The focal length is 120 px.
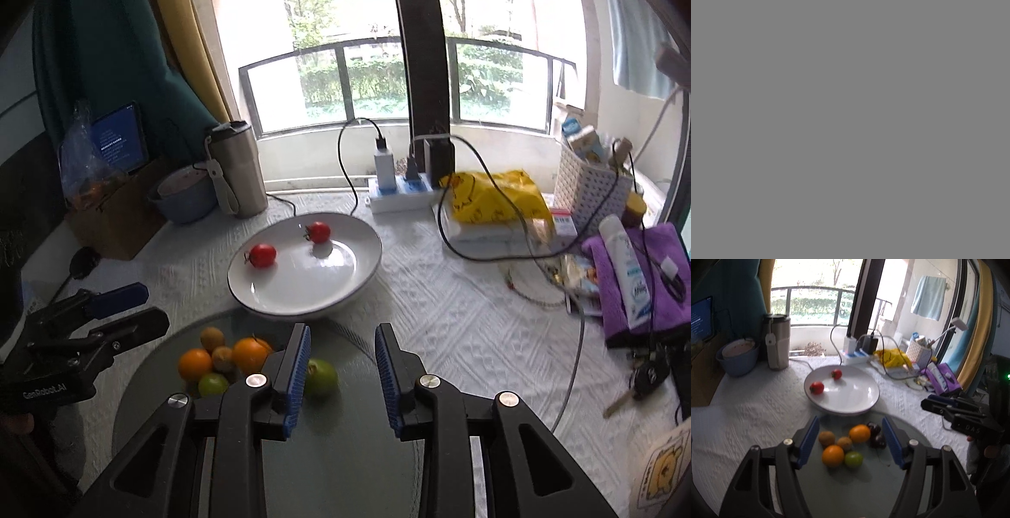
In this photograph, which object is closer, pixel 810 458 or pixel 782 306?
pixel 810 458

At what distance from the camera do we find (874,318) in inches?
74.94

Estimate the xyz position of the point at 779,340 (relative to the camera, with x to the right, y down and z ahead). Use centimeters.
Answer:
(-18.3, -12.3, 26.6)

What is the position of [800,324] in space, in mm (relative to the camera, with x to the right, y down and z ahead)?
(-734, -942, 1529)

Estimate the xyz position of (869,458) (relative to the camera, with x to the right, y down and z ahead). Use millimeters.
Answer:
(35, 123, 184)

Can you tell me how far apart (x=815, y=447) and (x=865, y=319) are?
0.49m

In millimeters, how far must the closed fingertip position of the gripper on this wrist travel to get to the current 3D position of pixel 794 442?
69

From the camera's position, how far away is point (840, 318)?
5.645ft

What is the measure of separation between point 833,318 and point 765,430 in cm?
189.9

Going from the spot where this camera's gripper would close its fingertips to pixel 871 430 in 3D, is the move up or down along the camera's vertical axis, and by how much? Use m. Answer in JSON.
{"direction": "down", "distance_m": 0.042}

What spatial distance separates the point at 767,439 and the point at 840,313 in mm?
1953

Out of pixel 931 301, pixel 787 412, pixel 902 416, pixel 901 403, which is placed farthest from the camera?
pixel 931 301

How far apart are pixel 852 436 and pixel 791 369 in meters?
0.28

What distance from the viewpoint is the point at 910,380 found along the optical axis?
409 millimetres

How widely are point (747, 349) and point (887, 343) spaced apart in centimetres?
213.7

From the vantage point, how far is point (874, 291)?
1.230 ft

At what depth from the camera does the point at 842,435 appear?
21.4cm

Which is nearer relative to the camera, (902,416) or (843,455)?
(843,455)

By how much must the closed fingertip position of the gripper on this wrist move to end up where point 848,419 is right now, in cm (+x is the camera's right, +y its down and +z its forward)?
(-0.2, 3.1, 11.3)

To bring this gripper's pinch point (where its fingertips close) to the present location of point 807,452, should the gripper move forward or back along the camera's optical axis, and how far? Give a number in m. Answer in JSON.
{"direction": "back", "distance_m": 0.051}

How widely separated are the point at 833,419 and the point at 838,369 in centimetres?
15.8

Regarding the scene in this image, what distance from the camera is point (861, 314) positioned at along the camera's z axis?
43.4 cm

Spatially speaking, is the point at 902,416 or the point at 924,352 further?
the point at 924,352

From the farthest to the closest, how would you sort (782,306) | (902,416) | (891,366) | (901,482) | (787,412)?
1. (782,306)
2. (891,366)
3. (902,416)
4. (787,412)
5. (901,482)

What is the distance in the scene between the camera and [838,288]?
1.35 meters

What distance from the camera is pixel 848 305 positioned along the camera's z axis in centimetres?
159.9

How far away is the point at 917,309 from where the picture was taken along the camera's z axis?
1.22 meters
